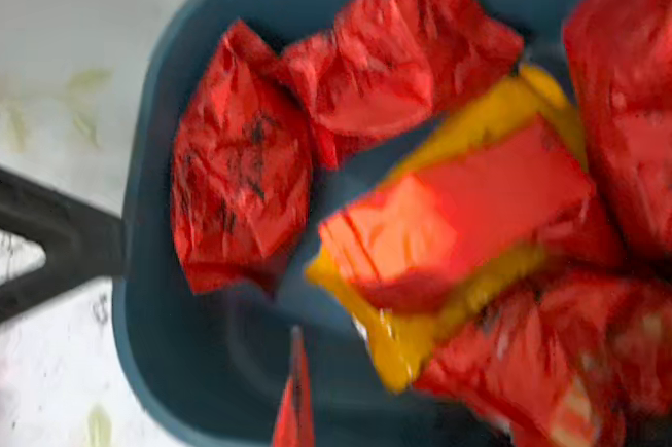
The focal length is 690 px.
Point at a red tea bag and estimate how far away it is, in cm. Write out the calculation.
Location: (415, 51)
Edge pixels: (299, 99), (481, 8)
Apparent size = √((481 − 299)² + (99 − 8)²) = 203 px
Real size ≈ 7.2 cm
Distance from the camera = focal length × real size / apparent size = 690 × 7.2 / 203 = 24.5 cm
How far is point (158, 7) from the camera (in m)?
0.350
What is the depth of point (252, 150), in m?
0.263
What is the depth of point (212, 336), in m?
0.274
